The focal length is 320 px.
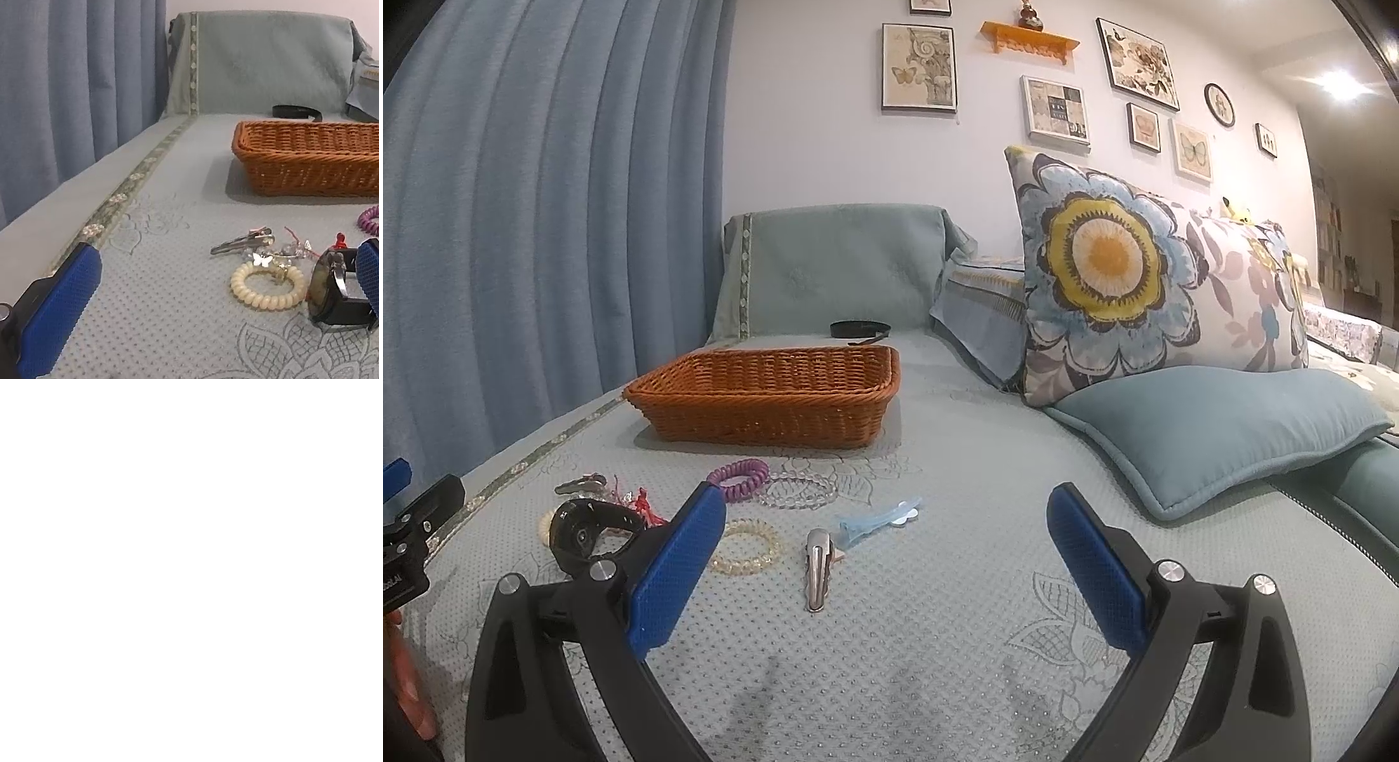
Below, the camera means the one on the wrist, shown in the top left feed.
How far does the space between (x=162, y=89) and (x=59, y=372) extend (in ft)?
4.16

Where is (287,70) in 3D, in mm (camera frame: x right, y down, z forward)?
(389, -478, 1183)

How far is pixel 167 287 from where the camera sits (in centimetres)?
23.8

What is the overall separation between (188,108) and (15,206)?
34.58 inches

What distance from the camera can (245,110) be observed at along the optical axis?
48.29 inches

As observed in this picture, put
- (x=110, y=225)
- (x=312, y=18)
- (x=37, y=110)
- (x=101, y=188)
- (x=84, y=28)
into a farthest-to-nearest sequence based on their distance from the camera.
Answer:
(x=312, y=18), (x=84, y=28), (x=37, y=110), (x=101, y=188), (x=110, y=225)

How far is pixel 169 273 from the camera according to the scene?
25.4 cm

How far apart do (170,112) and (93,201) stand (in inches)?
35.94

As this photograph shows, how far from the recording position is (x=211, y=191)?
1.344 feet

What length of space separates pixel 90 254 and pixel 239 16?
133.2 cm

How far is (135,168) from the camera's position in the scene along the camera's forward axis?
530 mm

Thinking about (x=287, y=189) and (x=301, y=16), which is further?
(x=301, y=16)

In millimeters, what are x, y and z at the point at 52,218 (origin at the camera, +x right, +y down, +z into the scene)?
(-170, 39, 373)

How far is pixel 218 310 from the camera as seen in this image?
8.27 inches

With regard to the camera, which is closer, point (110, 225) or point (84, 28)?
point (110, 225)

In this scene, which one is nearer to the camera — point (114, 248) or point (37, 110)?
point (114, 248)

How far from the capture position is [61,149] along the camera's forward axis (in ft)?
2.27

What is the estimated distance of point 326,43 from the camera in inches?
45.04

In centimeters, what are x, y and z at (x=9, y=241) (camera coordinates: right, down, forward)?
(-20.6, 6.3, 32.1)

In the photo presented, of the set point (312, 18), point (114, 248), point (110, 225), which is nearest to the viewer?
point (114, 248)

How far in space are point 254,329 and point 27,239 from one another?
26.2 centimetres

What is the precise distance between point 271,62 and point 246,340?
121.0 cm

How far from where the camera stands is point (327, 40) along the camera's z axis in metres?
1.14
